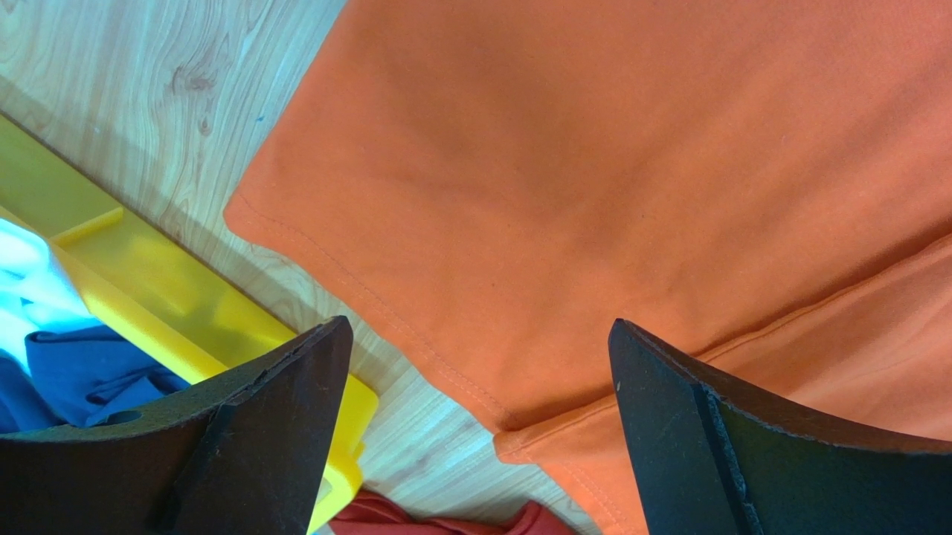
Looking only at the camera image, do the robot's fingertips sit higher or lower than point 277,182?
lower

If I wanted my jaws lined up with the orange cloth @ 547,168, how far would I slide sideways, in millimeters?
25 millimeters right

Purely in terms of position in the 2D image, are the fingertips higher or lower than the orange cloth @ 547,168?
lower

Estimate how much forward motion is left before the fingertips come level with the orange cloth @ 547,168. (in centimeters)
7.1 centimeters

